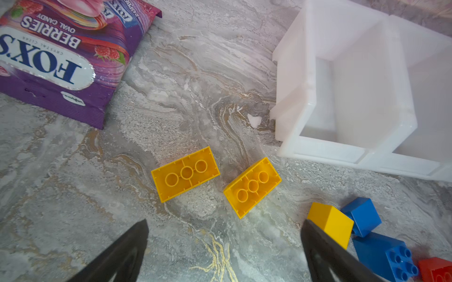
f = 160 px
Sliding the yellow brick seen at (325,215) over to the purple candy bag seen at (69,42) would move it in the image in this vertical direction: up.
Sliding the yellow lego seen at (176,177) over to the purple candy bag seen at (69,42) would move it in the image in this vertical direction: up.
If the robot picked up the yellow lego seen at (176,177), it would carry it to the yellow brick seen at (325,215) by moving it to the right in the frame.
